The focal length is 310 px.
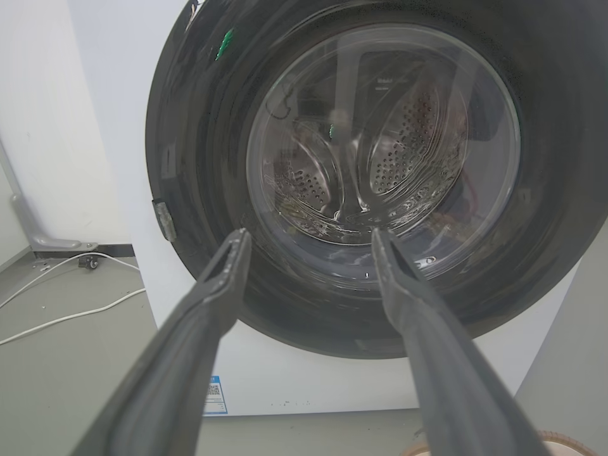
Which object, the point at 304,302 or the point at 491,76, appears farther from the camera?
the point at 304,302

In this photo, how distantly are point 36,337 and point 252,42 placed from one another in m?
0.992

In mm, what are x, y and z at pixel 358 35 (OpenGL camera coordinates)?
(52, 185, -289)

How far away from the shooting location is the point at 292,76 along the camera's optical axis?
0.322 meters

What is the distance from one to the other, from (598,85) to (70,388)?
103.2 centimetres

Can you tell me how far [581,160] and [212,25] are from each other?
38.5 cm

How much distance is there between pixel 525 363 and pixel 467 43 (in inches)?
21.94

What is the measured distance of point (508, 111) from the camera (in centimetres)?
31.0

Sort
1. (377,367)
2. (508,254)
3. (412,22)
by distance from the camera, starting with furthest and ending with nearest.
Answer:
(377,367), (508,254), (412,22)

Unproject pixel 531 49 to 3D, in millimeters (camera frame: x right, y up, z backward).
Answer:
(213, 168, -269)

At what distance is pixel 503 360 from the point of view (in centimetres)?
54.4

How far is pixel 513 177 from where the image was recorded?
1.114 feet

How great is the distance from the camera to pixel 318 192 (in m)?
0.430

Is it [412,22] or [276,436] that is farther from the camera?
[276,436]

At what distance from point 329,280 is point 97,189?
32.49 inches

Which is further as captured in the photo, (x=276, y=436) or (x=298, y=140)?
(x=276, y=436)

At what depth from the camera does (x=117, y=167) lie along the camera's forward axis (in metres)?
0.356

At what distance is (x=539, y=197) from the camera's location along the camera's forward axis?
0.338 m

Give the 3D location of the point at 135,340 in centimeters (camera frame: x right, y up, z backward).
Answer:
(-42.3, -28.3, -80.7)

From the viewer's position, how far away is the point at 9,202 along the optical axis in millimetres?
947

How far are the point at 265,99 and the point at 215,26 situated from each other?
0.270 feet

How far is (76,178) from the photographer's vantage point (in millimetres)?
912

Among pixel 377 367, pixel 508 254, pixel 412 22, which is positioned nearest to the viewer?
pixel 412 22
